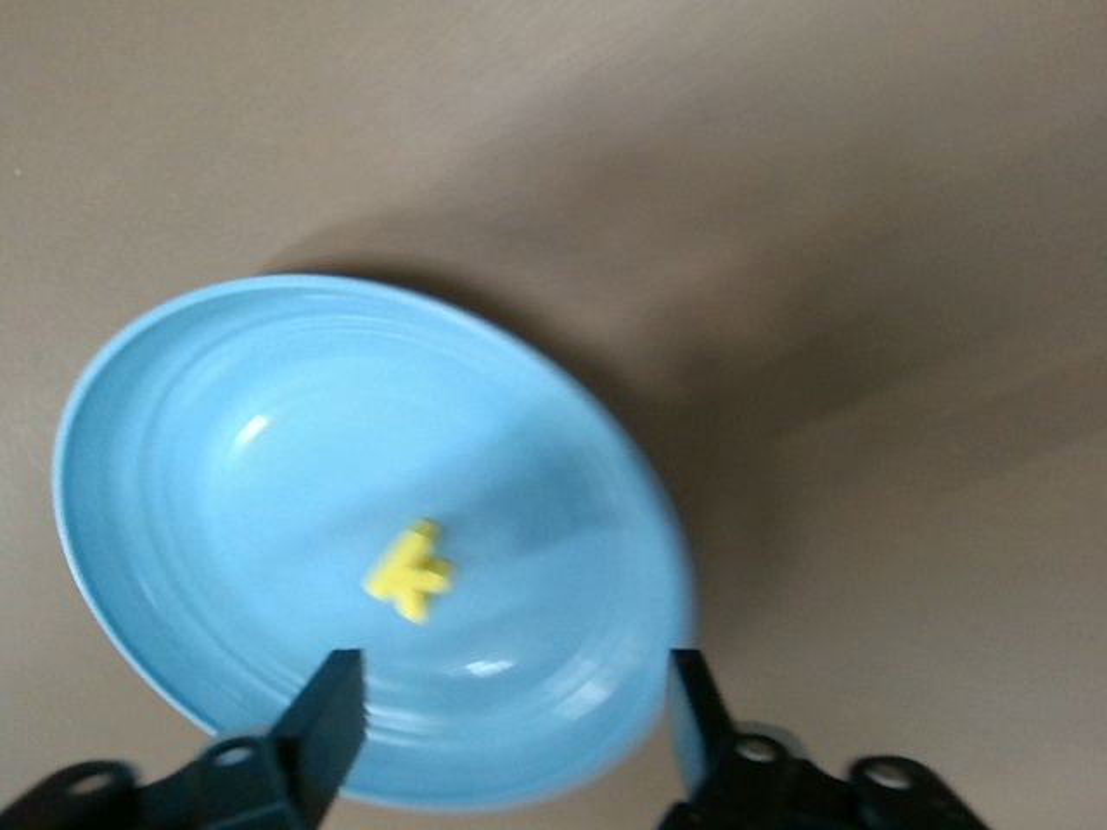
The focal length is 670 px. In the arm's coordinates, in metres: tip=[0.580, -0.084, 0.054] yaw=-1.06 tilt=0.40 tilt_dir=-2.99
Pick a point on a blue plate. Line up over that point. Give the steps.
Blue plate: at (263, 431)
Where the gripper would land: (548, 552)
Gap right in the picture ≈ -0.089 m
Gap up in the picture ≈ 0.036 m
Picture right, in the arm's axes = (cos(yaw), sin(yaw)) = (cos(-1.06), sin(-1.06)) = (0.489, -0.872)
Picture up, in the arm's axes = (-sin(yaw), cos(yaw)) = (0.872, 0.489)
Move = gap right × picture right + gap up × picture up = -0.089 × (0.489, -0.872) + 0.036 × (0.872, 0.489) = (-0.012, 0.095) m
Goal = tip + move = (0.580, -0.084) + (-0.012, 0.095) = (0.568, 0.011) m
Length of the move = √((-0.012)² + 0.095²) = 0.096 m
Already lined up (within 0.02 m)? 0.096 ≥ 0.02, so no
